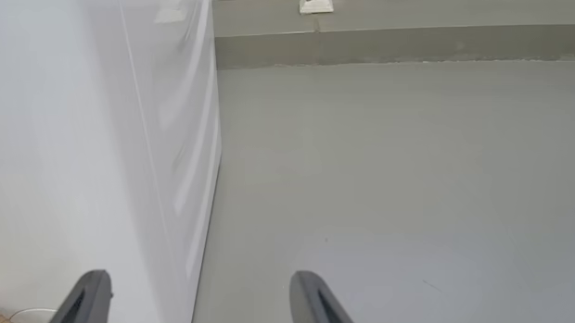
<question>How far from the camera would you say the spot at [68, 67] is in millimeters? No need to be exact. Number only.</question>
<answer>211</answer>
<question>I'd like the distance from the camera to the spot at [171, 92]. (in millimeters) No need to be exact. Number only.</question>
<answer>359</answer>
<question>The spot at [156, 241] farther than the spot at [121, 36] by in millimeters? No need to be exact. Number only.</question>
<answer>77</answer>
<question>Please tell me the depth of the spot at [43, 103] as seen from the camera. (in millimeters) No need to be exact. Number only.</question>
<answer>223</answer>
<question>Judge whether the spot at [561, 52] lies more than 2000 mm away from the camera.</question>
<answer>No.</answer>
